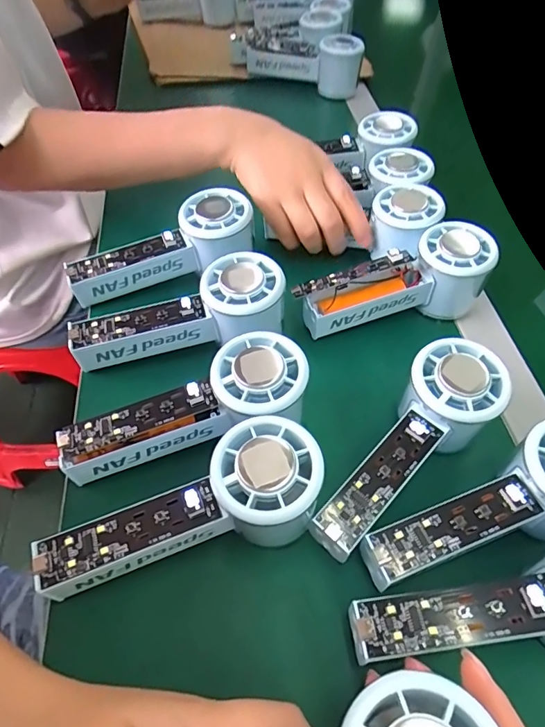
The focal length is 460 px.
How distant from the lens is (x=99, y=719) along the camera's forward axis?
171 millimetres

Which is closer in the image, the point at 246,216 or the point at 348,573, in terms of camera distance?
the point at 348,573

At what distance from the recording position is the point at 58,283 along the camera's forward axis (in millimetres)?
596

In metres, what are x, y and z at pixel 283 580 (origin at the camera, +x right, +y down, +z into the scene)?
(0.006, 0.123, 0.261)

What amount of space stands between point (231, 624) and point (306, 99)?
0.687 meters

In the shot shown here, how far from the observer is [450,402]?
27.1 cm

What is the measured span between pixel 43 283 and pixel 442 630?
57.1 cm

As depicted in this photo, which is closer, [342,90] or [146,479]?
[146,479]

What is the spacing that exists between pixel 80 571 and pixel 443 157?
4.492 feet

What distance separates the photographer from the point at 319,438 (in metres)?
0.326

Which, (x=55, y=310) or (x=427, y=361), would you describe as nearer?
(x=427, y=361)

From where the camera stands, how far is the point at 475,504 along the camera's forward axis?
0.809 feet

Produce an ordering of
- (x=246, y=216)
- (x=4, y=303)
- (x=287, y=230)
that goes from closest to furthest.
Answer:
(x=246, y=216) → (x=287, y=230) → (x=4, y=303)

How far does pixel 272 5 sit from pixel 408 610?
2.917 feet

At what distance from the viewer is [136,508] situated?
0.242m

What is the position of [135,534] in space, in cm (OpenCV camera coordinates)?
(-6.9, 8.6, 23.3)

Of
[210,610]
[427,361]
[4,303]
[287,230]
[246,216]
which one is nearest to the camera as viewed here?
[210,610]

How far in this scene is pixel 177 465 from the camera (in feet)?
0.967

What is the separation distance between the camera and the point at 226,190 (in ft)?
1.221

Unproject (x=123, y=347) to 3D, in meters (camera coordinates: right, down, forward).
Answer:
(-0.103, -0.011, 0.319)

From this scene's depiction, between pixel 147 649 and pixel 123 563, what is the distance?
2.27 inches

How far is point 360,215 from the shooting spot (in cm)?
39.4

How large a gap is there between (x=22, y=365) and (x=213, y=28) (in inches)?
25.40
